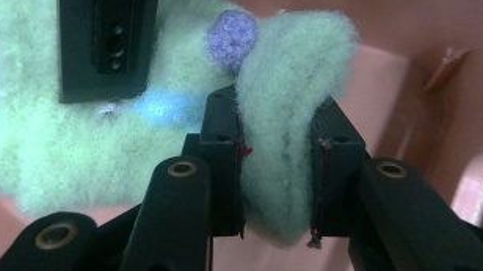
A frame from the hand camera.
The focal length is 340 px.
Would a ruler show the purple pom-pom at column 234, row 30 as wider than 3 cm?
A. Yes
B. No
B.
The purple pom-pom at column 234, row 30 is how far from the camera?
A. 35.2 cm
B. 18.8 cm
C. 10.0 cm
C.
